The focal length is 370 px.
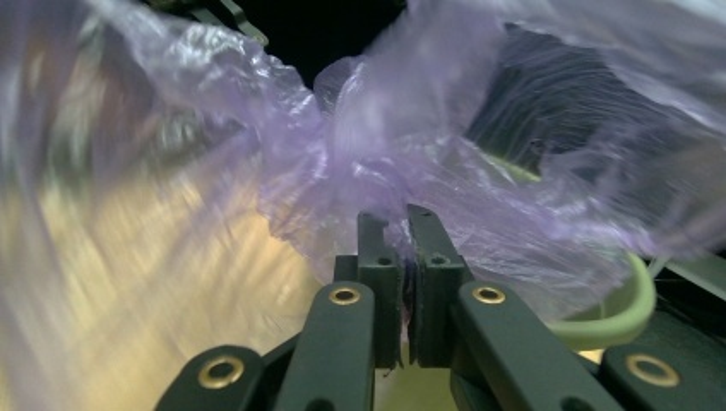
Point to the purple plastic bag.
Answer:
(377,146)

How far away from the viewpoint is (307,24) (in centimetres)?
131.5

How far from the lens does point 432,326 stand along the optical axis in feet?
0.253

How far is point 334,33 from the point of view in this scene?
1.381 metres

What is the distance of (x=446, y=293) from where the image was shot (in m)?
0.075

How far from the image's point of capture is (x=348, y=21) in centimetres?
138.6

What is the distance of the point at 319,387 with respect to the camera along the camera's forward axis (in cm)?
4.8
